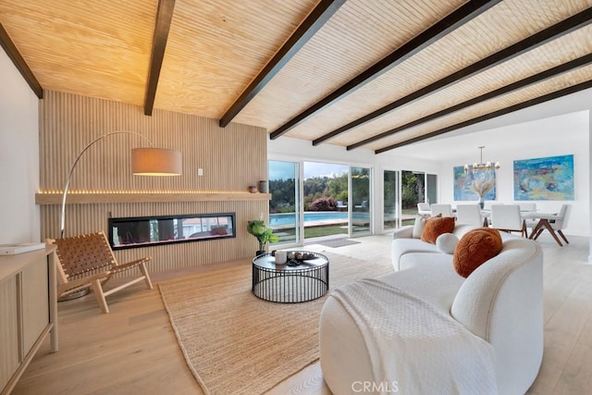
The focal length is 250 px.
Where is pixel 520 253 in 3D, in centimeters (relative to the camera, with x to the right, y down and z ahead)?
(133, 34, 151)

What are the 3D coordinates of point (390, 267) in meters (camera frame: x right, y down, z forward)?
(1.52, 1.13, 4.07)

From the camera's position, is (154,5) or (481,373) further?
(154,5)

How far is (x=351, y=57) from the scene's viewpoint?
306cm

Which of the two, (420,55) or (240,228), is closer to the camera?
(420,55)

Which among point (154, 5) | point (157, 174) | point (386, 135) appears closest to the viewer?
point (154, 5)

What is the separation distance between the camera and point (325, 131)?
5.72 m

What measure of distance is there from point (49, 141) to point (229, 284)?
2976mm

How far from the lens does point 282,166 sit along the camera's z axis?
5836 mm

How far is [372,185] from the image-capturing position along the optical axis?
748 cm

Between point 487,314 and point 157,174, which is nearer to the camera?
point 487,314

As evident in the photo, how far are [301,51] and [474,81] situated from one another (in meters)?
2.73

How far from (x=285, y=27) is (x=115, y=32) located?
5.33ft

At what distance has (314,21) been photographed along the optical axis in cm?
227

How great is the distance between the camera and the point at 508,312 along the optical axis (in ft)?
4.25

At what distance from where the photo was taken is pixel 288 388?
157 cm

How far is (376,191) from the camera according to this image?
7543mm

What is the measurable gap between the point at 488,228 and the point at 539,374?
99 centimetres

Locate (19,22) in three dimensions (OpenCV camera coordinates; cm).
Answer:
(-243, -154, 224)

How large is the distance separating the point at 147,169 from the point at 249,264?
2217 mm

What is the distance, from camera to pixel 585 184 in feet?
21.5

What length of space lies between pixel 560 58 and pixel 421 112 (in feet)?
6.26

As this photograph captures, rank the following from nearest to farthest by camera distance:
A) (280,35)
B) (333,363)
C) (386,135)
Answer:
(333,363) → (280,35) → (386,135)
